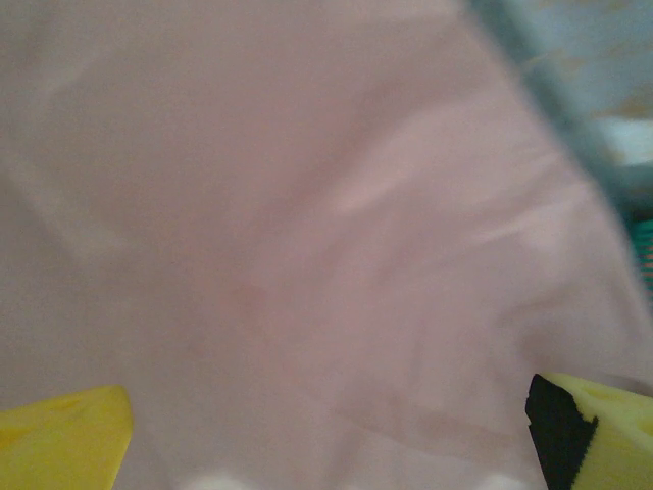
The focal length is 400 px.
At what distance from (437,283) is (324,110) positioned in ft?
0.470

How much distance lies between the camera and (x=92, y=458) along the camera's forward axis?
0.265 ft

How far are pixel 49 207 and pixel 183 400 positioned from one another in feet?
0.333

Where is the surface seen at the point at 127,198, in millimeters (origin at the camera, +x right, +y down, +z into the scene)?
(-79, -19, 162)

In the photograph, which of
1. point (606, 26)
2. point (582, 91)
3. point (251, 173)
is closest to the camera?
point (251, 173)

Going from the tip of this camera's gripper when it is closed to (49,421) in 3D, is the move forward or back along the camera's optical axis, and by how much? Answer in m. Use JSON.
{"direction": "back", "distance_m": 0.021}

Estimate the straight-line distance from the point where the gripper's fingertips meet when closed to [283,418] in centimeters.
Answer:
14.2

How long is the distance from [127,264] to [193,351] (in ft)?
0.167

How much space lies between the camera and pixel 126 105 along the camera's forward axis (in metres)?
0.157

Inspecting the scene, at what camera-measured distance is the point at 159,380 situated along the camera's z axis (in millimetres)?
179

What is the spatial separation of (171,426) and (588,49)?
41.6 cm

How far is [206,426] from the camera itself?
19.5cm

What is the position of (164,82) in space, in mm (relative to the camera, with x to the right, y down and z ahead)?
(-65, -68, 164)

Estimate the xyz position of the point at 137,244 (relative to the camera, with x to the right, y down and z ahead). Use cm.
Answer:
(-7.7, -0.1, 16.6)

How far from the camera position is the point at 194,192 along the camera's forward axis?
0.582ft

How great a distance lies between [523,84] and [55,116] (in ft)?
1.031

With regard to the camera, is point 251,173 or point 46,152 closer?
point 46,152

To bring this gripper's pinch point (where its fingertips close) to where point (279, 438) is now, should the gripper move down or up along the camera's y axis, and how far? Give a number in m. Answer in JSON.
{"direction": "down", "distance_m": 0.071}

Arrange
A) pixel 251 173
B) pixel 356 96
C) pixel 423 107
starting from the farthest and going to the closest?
pixel 423 107
pixel 356 96
pixel 251 173

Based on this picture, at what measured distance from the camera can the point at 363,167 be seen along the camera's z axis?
23.0 centimetres

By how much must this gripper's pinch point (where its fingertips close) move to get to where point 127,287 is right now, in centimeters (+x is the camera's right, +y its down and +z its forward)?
(-8.2, -1.7, 7.3)

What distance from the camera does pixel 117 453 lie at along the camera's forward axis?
0.090 meters

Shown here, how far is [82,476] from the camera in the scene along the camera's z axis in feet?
0.254

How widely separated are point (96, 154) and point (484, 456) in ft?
1.218

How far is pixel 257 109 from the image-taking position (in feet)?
0.620

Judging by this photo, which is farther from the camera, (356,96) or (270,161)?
(356,96)

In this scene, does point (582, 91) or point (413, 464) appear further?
point (582, 91)
